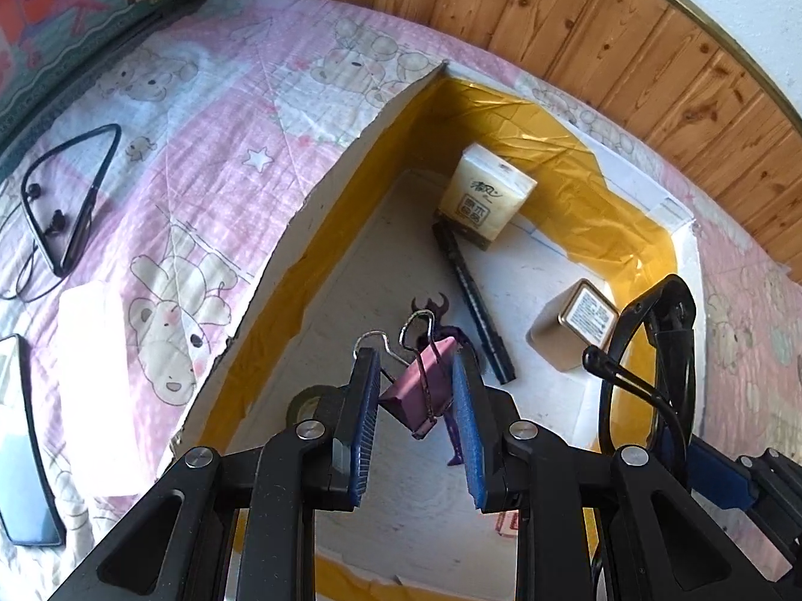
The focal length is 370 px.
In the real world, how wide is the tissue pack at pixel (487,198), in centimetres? Somewhere near 5.3 cm.
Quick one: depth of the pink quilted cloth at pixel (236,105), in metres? 0.316 m.
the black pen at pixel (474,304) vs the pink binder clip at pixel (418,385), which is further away It would be the black pen.
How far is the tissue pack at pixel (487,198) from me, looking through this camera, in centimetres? Somewhere near 25.9 cm.
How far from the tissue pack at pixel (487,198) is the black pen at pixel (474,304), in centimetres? My estimate is 7.7 cm.
